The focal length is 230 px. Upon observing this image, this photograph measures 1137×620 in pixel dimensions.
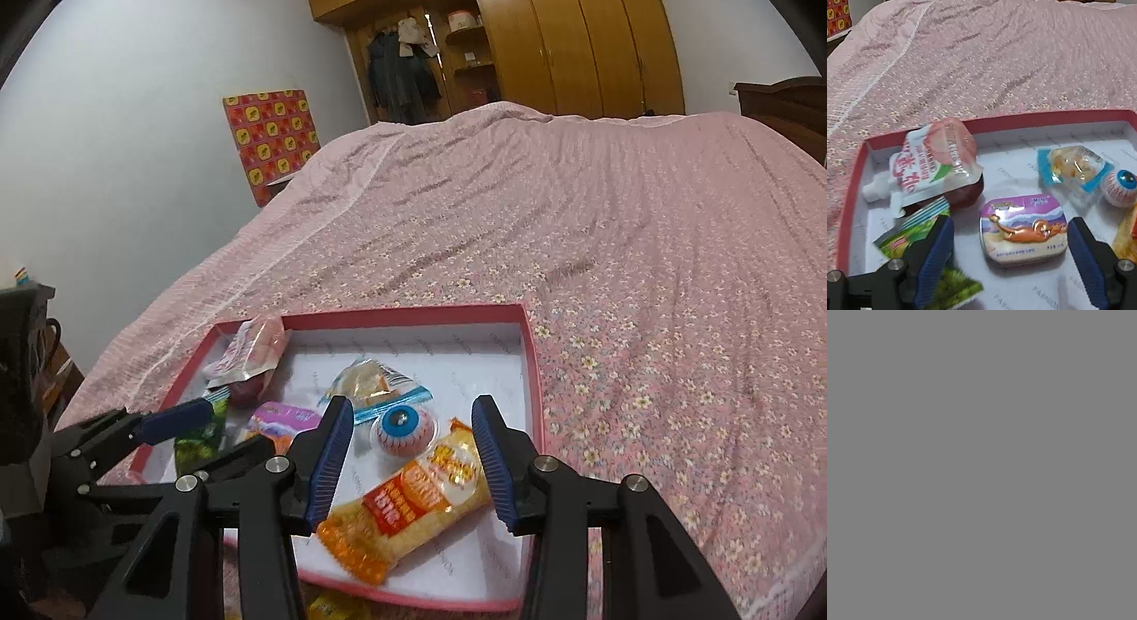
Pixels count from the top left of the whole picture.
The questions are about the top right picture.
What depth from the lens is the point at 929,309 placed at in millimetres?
109

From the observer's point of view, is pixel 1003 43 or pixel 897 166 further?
pixel 1003 43

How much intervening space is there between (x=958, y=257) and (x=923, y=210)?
42 millimetres

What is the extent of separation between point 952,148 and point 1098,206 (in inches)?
4.95

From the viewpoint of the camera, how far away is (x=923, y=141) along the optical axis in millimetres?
177

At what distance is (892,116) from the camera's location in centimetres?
28.1

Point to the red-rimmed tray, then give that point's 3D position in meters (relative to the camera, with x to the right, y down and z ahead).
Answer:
[848, 205], at (-0.103, 0.037, 0.147)

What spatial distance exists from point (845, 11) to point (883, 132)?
2335mm

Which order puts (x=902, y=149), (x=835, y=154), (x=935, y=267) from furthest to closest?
(x=835, y=154) > (x=902, y=149) > (x=935, y=267)

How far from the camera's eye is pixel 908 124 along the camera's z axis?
10.93 inches

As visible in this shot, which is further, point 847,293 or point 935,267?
point 935,267

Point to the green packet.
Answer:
(916, 234)

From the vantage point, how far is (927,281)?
7.6cm

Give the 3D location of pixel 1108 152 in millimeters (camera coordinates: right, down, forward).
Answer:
(128, -3, 204)

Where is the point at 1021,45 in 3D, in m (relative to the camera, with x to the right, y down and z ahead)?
(0.095, -0.281, 0.523)

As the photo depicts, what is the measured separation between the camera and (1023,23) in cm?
65.4

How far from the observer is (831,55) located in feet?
1.821

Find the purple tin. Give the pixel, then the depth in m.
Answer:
(1024, 231), 0.139 m

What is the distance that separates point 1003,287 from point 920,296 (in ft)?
0.269

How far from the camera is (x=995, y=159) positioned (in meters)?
0.204
